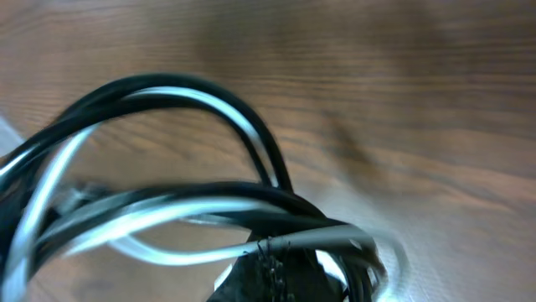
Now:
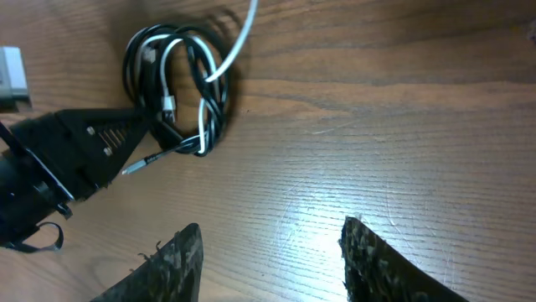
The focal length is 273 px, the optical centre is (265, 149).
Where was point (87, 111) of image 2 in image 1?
moved
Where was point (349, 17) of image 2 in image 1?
[520, 105]
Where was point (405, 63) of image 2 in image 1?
out of view
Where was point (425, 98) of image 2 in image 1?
out of view
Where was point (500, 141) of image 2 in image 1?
out of view
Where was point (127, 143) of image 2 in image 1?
moved
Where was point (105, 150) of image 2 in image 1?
moved
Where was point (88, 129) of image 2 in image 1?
moved
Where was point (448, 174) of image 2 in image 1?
out of view
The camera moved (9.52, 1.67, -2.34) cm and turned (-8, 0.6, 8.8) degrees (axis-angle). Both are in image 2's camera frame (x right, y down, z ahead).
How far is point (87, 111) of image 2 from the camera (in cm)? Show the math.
Match in image 1: it moved, so can't triangulate
Depth by eye ~ 22.3 cm
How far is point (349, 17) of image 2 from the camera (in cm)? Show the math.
Match in image 1: (520, 105)
Lens distortion: small
Corrected for the turn = (520, 105) rotated by (8, -0.6, -8.8) degrees = (513, 25)
Shift in x = 513 - 349 = 164 px
Pixels from centre = 513 - 265 = 248 px
Depth = (focal length * move right - pixels from centre * move ahead) / shift = (273 * 9.52 - 248 * (-2.34)) / 164 = (2598.96 - (-580.32)) / 164 = 3179.28 / 164 = 19.4 cm
